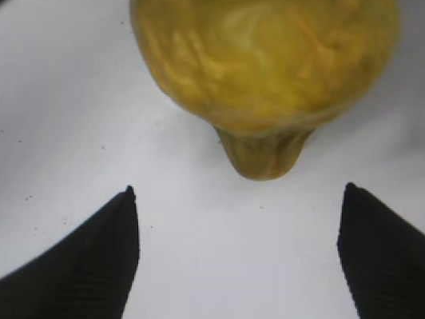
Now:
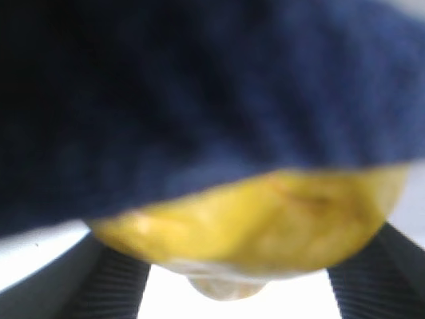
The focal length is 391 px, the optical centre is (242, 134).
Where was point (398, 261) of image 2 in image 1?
on the gripper
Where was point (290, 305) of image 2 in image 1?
[303, 204]
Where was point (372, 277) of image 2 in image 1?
on the gripper
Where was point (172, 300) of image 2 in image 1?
[209, 201]
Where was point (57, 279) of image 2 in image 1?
on the gripper
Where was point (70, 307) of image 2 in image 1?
on the gripper
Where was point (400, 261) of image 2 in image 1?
on the gripper
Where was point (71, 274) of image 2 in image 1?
on the gripper
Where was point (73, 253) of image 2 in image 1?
on the gripper
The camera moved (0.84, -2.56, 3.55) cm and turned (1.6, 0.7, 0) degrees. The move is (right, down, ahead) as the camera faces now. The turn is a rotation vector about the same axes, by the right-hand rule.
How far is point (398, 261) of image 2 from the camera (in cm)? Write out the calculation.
Same point in image 1: it moves with the camera, so can't triangulate
Depth ~ 8.0 cm
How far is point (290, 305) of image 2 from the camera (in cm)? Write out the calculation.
Same point in image 1: (303, 204)
Lens distortion: small
With the camera's turn undone = (303, 204) rotated by (-1.6, -0.7, 0) degrees = (298, 215)
Disparity in y = 215 - 305 = -90 px
Pixels from centre = 215 - 134 = 81 px
Depth = (focal length * move down - pixels from centre * move ahead) / disparity = (391 * (-2.56) - 81 * 3.55) / (-90) = (-1000.96 - 287.55) / (-90) = -1288.51 / (-90) = 14.3 cm
